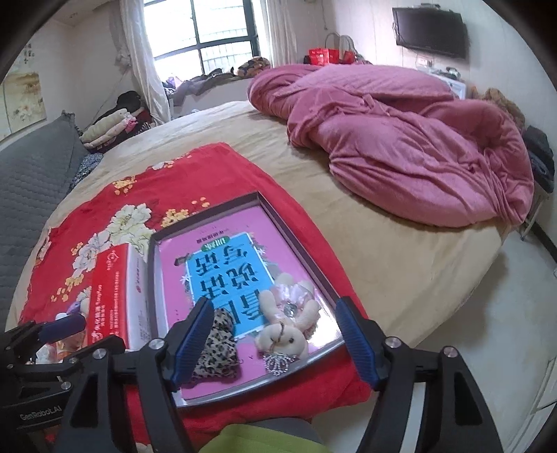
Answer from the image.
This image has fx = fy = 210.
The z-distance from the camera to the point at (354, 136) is 37 centimeters.
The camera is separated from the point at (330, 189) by 43 centimeters.
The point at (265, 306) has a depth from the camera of 23 centimeters.
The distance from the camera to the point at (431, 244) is 30 centimeters.
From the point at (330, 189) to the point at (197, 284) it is 32 centimeters.
